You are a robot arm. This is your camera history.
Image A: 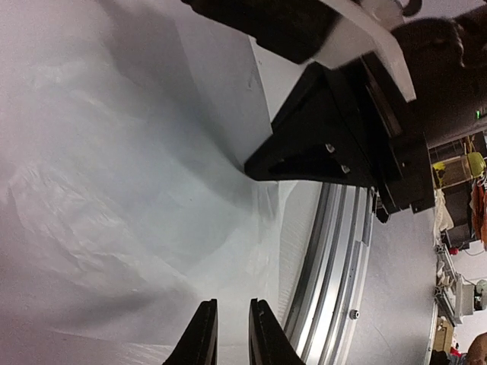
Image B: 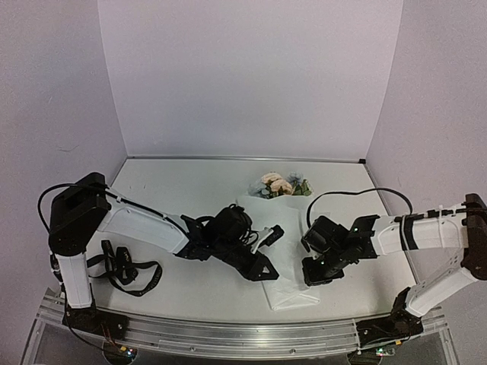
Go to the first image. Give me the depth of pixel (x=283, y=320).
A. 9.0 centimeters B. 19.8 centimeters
B. 19.8 centimeters
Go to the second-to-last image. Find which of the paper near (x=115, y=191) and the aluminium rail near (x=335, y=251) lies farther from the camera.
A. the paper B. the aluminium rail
B. the aluminium rail
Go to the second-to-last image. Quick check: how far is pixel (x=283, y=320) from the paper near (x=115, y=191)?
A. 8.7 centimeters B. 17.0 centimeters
B. 17.0 centimeters
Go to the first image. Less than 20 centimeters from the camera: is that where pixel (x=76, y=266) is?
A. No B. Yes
B. Yes
